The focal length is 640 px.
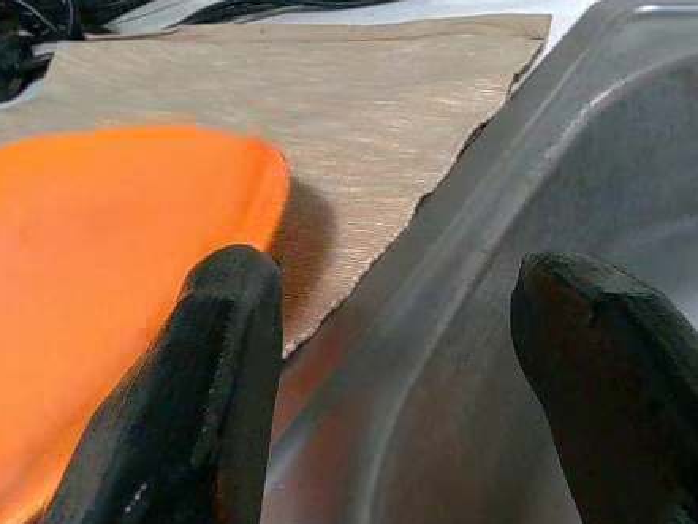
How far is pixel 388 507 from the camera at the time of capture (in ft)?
0.484

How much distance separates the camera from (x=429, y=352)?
175mm

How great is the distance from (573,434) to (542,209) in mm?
161

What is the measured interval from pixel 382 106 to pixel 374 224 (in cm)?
9.7

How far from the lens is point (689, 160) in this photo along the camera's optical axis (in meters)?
0.295

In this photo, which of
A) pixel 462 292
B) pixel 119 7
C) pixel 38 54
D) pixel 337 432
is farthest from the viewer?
pixel 119 7

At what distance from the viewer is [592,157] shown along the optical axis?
0.261 metres

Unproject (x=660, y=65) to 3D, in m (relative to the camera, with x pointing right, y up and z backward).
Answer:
(0.143, 0.090, -0.282)

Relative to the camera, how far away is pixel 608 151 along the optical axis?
0.881ft

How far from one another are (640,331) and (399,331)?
0.351 feet

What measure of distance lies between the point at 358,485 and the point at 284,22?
37.4 cm

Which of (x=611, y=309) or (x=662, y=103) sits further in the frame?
(x=662, y=103)

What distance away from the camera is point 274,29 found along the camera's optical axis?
16.04 inches

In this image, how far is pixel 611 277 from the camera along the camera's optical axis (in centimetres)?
8.5

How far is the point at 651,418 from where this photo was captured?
66 mm

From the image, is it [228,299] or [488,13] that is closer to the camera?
[228,299]

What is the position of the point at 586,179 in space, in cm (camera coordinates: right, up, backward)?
(9.8, 3.4, -25.9)

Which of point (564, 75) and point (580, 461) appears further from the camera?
point (564, 75)

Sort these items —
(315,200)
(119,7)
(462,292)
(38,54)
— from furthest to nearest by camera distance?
1. (119,7)
2. (38,54)
3. (315,200)
4. (462,292)

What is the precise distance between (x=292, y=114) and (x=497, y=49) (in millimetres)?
109

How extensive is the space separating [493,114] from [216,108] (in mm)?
155

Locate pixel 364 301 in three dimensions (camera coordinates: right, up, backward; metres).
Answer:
(0.005, -0.011, -0.188)

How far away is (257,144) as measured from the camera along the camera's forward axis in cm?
23.6
